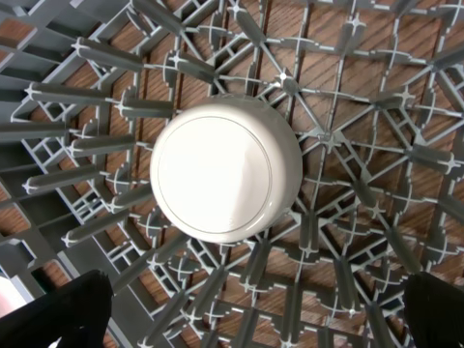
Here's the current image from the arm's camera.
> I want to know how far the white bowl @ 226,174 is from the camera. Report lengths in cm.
21.6 cm
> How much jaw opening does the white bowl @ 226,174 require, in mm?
116 mm
